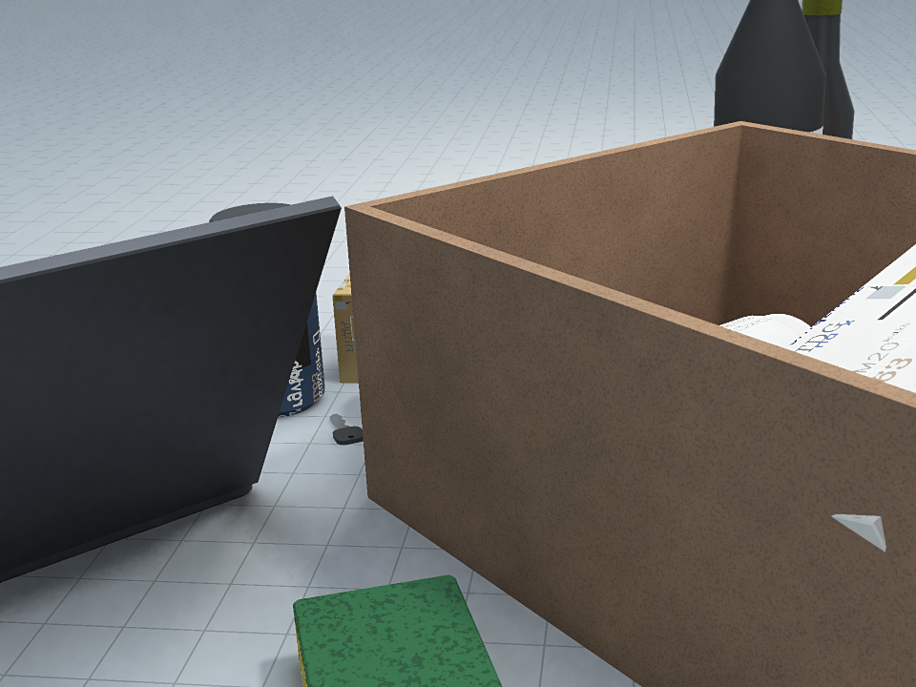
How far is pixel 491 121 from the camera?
170.9cm

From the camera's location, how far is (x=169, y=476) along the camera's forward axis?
634mm

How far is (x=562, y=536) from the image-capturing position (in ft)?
1.761

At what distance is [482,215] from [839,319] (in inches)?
8.18

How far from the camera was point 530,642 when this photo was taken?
0.549m

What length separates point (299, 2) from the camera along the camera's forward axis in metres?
3.550

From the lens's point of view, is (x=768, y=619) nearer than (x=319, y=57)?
Yes

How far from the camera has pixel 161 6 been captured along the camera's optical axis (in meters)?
3.633

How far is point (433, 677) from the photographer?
18.72 inches

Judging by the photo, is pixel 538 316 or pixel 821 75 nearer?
pixel 538 316

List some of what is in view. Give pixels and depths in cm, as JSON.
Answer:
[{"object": "key", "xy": [345, 431], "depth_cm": 76.1}]

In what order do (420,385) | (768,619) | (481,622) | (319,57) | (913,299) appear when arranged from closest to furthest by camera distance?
(768,619) < (913,299) < (481,622) < (420,385) < (319,57)

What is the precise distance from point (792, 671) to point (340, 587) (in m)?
0.241

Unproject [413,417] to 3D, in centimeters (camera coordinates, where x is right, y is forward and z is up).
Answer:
(-2.3, 61.9, -3.8)

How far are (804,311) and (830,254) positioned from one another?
0.045 m

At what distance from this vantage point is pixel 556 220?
27.58 inches

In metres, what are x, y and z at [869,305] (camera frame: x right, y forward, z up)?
(0.185, 0.543, 0.017)

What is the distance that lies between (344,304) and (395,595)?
1.063ft
